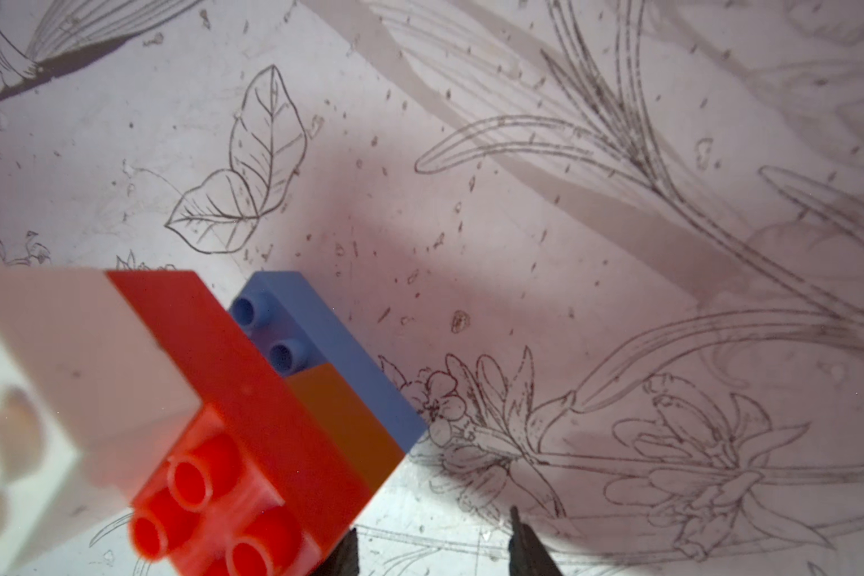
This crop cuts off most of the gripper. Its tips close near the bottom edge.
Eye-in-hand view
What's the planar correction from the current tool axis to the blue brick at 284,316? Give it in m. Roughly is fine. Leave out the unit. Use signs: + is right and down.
(-0.04, -0.04)
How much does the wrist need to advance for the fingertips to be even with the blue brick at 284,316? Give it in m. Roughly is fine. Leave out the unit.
0.03
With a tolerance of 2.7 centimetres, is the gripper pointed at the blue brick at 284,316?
No
